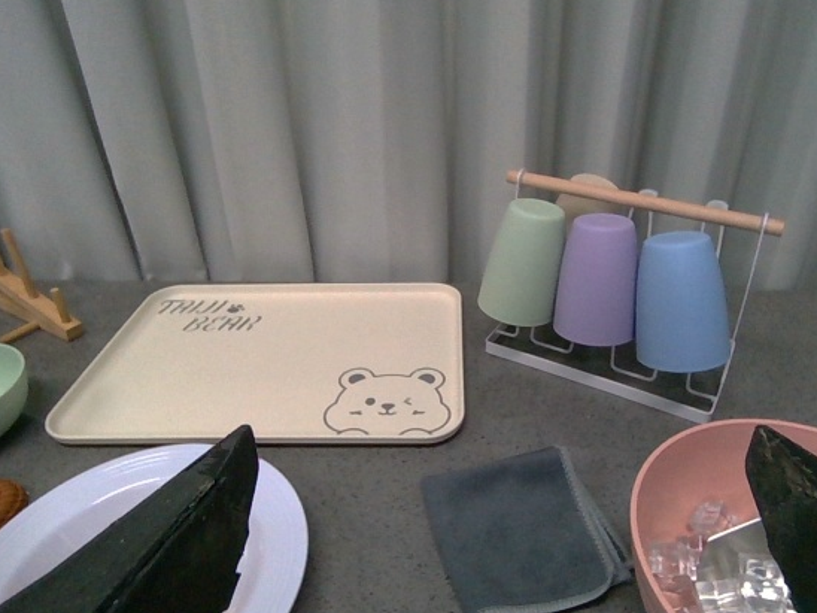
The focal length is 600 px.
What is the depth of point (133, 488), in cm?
44.3
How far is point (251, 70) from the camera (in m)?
0.637
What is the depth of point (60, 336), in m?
0.675
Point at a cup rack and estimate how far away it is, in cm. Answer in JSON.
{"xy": [610, 370], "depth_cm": 59.3}
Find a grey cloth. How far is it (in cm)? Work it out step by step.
Location: (527, 546)
Edges: (440, 556), (602, 518)
Size in pixels = sqrt((602 - 440)**2 + (556 - 518)**2) = 166 px
Actual size ~ 12.1 cm
Distance from the camera = focal length * actual size / size in pixels = 600 * 12.1 / 166 = 43.7 cm
